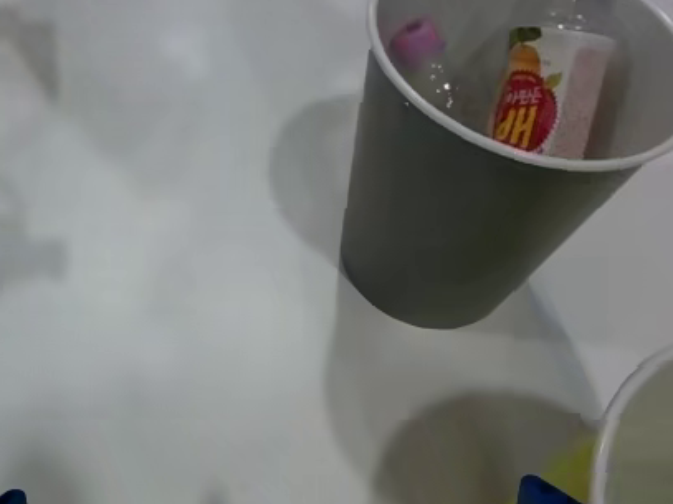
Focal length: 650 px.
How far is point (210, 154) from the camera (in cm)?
61.8
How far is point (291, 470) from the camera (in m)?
0.476
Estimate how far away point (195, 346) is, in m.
0.518
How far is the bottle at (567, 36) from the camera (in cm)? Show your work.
Actual size ≈ 6.1 cm
Edge pixels: (522, 25), (613, 48)
Apparent size = √((613 − 522)² + (48 − 25)²) = 94 px
Distance = focal length × actual size ÷ apparent size = 650 × 6.1 ÷ 94 = 42.2 cm
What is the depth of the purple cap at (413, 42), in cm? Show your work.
Actual size ≈ 2.6 cm
Edge pixels: (403, 26), (424, 58)
Apparent size = √((424 − 403)² + (58 − 26)²) = 38 px
Distance = focal length × actual size ÷ apparent size = 650 × 2.6 ÷ 38 = 44.5 cm
